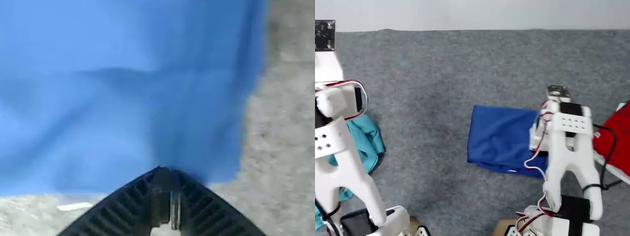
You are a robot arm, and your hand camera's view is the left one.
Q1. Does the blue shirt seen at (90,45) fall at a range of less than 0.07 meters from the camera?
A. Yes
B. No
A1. B.

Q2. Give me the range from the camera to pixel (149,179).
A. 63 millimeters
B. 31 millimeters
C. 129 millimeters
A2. C.

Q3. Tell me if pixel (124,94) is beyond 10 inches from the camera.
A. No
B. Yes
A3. A.

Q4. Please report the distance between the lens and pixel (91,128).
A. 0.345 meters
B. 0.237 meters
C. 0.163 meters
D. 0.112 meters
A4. C.

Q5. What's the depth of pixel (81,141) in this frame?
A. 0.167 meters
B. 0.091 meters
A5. A.

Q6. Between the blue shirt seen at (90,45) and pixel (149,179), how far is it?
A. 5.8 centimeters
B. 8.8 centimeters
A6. A.

